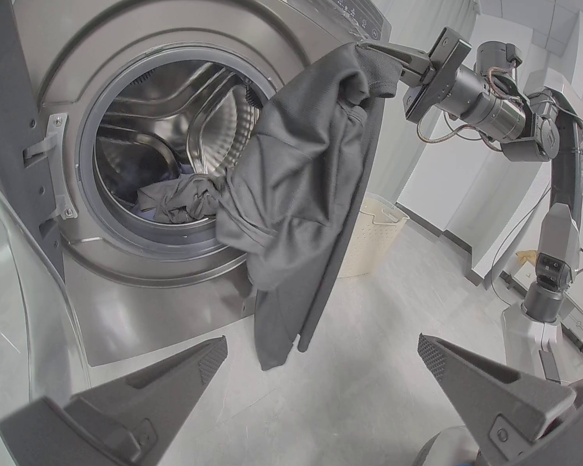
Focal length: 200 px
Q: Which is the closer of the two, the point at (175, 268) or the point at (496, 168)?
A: point at (175, 268)
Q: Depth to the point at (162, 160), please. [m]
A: 0.481
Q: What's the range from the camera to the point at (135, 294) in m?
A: 0.313
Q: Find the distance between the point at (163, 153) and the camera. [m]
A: 0.467
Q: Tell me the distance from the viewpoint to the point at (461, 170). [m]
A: 1.730
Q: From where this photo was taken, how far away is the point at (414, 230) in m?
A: 1.929
